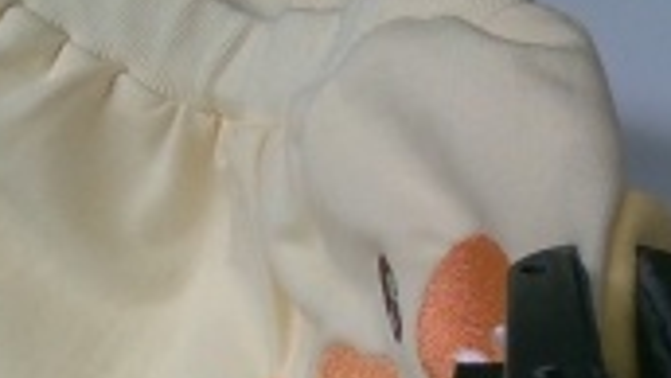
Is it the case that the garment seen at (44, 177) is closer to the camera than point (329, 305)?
No
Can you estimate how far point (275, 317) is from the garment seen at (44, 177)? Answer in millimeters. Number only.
76
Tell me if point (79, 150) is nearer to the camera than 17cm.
No
